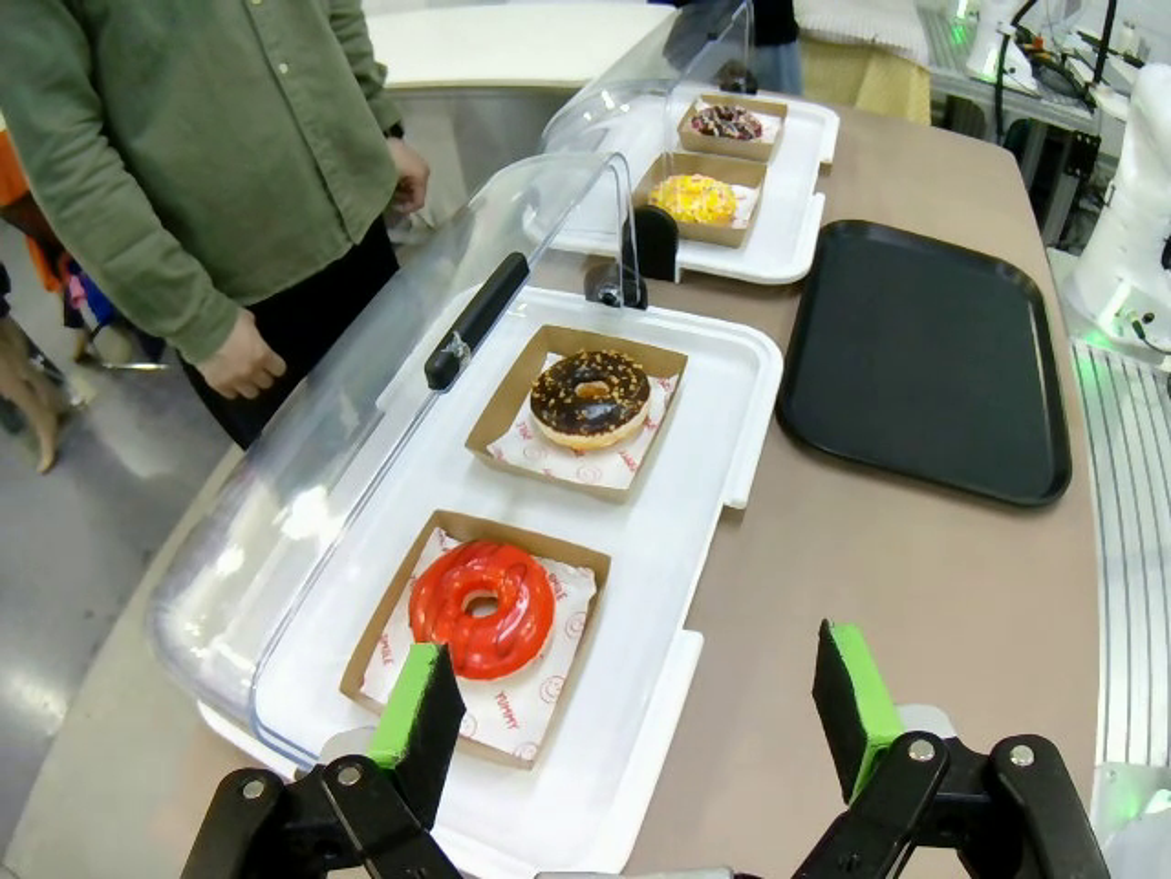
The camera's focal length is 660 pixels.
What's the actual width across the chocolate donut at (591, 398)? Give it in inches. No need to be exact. 4 in
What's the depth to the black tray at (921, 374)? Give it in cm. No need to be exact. 54 cm
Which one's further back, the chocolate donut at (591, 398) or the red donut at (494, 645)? the chocolate donut
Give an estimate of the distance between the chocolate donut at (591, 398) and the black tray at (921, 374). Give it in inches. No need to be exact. 12 in
